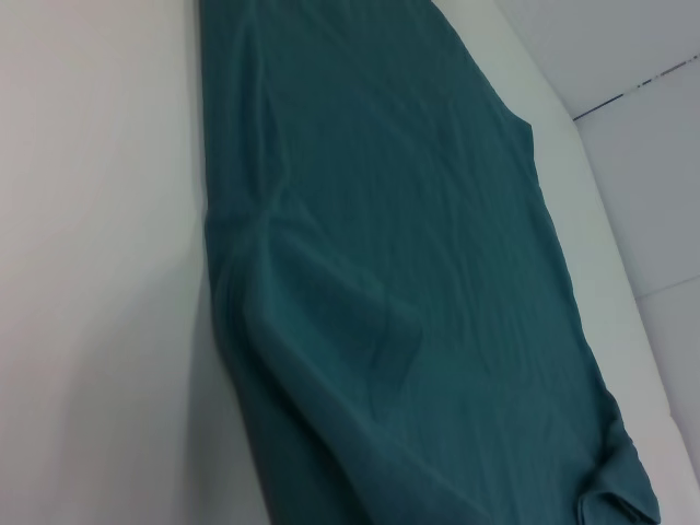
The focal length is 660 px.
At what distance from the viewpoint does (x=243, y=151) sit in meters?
0.28

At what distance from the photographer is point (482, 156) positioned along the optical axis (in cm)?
62.7

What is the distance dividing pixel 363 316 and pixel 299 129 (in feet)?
0.37

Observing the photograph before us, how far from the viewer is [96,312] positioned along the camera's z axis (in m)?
0.20

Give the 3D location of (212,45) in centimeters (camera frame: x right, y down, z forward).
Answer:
(-6.0, -10.3, 31.1)

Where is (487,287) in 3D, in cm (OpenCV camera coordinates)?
(10.8, 1.5, 49.7)

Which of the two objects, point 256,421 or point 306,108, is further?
point 306,108

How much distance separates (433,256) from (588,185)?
2.475ft

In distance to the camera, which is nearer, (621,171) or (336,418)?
(336,418)

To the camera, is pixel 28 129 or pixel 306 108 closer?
pixel 28 129

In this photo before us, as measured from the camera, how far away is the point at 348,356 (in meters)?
0.29

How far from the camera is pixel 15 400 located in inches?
6.72

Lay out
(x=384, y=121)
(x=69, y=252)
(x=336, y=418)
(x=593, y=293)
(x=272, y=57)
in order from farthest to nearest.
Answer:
(x=593, y=293) > (x=384, y=121) > (x=272, y=57) > (x=336, y=418) > (x=69, y=252)

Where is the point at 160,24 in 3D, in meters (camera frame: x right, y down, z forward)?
(-0.079, -0.105, 0.290)

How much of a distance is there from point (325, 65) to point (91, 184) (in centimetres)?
22.9

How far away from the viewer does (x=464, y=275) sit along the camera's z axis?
0.47 metres

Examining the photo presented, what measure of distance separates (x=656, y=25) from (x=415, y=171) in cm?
82.2

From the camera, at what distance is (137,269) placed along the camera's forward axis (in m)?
0.22

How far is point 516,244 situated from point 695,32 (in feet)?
2.42

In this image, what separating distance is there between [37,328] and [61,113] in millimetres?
79

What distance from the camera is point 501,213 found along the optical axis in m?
0.61

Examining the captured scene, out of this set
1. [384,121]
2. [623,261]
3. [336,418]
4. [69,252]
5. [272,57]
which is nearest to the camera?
[69,252]

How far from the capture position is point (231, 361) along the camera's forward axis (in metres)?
0.24
